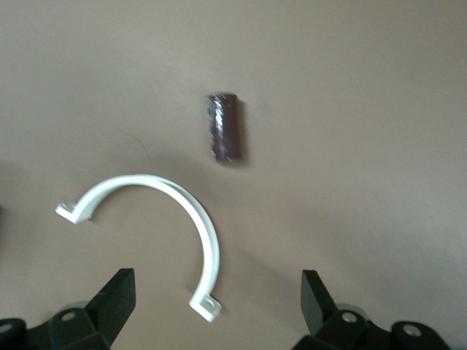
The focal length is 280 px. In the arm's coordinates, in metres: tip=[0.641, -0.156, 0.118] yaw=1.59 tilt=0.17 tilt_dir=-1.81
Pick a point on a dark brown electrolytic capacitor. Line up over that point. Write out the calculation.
Dark brown electrolytic capacitor: pixel (222, 111)
Where the gripper would land: (245, 234)
Gap right in the picture ≈ -0.015 m
Gap up in the picture ≈ 0.118 m
Picture right, in the arm's axes = (cos(yaw), sin(yaw)) = (cos(1.59), sin(1.59)) = (-0.019, 1.000)
Picture up, in the arm's axes = (-sin(yaw), cos(yaw)) = (-1.000, -0.019)
Move = gap right × picture right + gap up × picture up = -0.015 × (-0.019, 1.000) + 0.118 × (-1.000, -0.019) = (-0.118, -0.017) m
Target = tip + move = (0.641, -0.156) + (-0.118, -0.017) = (0.523, -0.173) m
Length of the move = √((-0.118)² + (-0.017)²) = 0.119 m
Lined up before moving (within 0.02 m)? 0.119 ≥ 0.02, so no
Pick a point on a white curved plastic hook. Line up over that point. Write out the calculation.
White curved plastic hook: pixel (78, 211)
Where the gripper would land: (245, 234)
Gap right in the picture ≈ -0.172 m
Gap up in the picture ≈ 0.024 m
Picture right, in the arm's axes = (cos(yaw), sin(yaw)) = (cos(1.59), sin(1.59)) = (-0.019, 1.000)
Picture up, in the arm's axes = (-sin(yaw), cos(yaw)) = (-1.000, -0.019)
Move = gap right × picture right + gap up × picture up = -0.172 × (-0.019, 1.000) + 0.024 × (-1.000, -0.019) = (-0.021, -0.172) m
Target = tip + move = (0.641, -0.156) + (-0.021, -0.172) = (0.620, -0.328) m
Length of the move = √((-0.021)² + (-0.172)²) = 0.173 m
Lined up before moving (within 0.02 m)? 0.173 ≥ 0.02, so no
